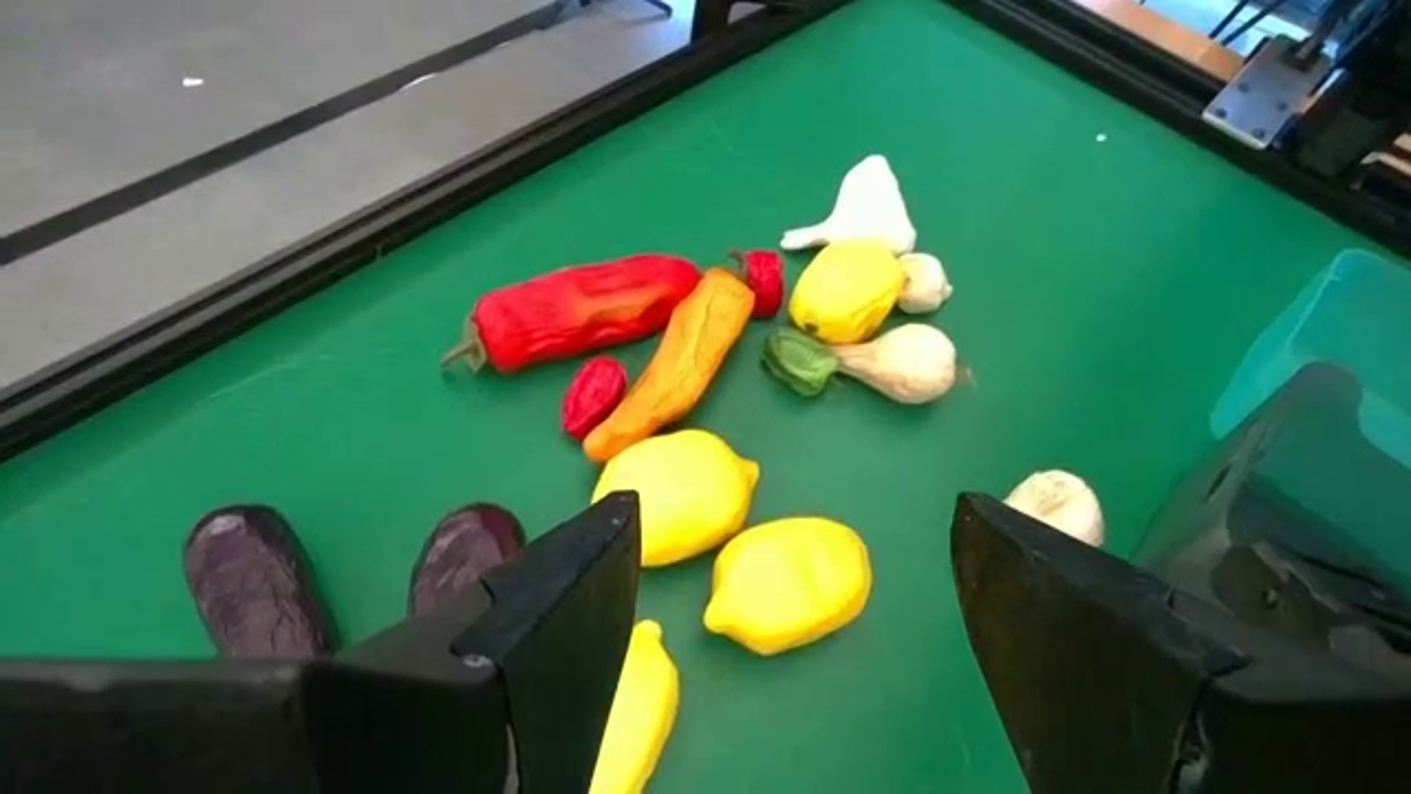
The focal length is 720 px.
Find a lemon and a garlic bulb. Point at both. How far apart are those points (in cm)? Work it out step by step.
Lemon: pixel (684, 470), depth ~ 28.1 cm
Garlic bulb: pixel (1050, 497), depth ~ 31.9 cm
Offset in the image plane ~ 16.4 cm
Depth offset = 31.9 - 28.1 = 3.8 cm
Straight-line distance = sqrt(offset in the image plane**2 + depth offset**2) = sqrt(16.4**2 + 3.8**2) = 16.8 cm
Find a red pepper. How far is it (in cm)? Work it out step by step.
Position in the image: (589, 307)
Edges: (461, 340), (698, 279)
Apparent span = sqrt((698 - 461)**2 + (340 - 279)**2) = 245 px
Physical span ~ 11.8 cm
Depth = focal length * physical span / apparent span = 720 * 11.8 / 245 = 34.7 cm
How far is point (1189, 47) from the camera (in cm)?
59.7
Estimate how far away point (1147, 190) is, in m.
0.493
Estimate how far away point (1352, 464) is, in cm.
30.0
